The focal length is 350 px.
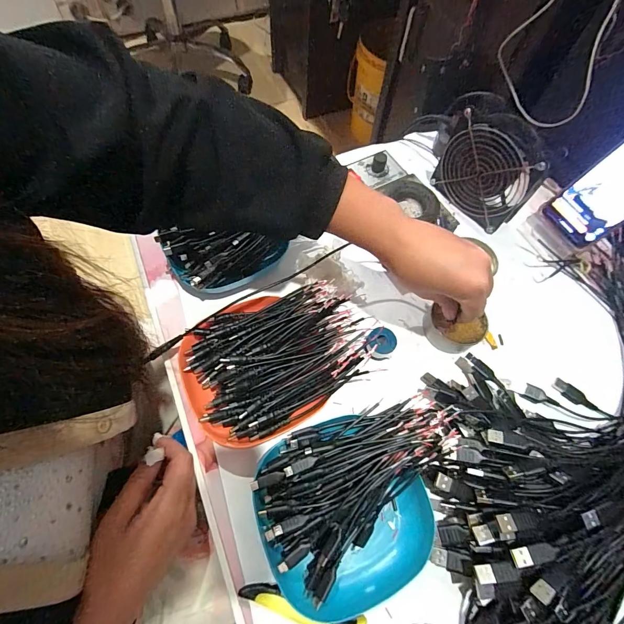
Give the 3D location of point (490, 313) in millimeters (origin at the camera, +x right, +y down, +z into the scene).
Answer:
(212, 2, 417)

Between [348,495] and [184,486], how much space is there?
0.139 metres

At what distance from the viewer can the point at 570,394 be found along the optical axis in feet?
1.243

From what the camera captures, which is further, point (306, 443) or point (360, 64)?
point (360, 64)

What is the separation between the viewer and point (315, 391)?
33.3cm

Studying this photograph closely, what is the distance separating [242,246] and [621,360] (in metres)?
0.456

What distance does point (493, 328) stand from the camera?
0.407 m

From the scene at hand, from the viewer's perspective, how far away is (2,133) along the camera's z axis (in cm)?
21.2

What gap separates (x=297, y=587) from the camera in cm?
28.5

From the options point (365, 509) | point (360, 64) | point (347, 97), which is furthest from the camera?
point (347, 97)

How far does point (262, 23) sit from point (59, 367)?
1.843 m

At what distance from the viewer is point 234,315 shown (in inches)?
14.37

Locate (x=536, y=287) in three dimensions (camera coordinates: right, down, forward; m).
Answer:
(0.284, -0.031, 0.443)

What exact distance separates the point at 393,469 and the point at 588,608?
6.63 inches

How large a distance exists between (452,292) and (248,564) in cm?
29.2

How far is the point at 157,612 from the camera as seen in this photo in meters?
0.310

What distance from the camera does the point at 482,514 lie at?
292 millimetres

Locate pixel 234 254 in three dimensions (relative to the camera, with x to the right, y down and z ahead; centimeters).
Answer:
(-8.9, -6.6, 40.2)

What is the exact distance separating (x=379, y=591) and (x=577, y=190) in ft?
1.606

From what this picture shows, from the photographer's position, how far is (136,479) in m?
0.299

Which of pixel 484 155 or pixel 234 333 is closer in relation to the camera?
pixel 234 333

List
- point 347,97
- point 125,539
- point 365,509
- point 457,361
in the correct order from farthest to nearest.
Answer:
point 347,97 > point 457,361 > point 365,509 > point 125,539

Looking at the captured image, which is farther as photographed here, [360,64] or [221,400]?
[360,64]
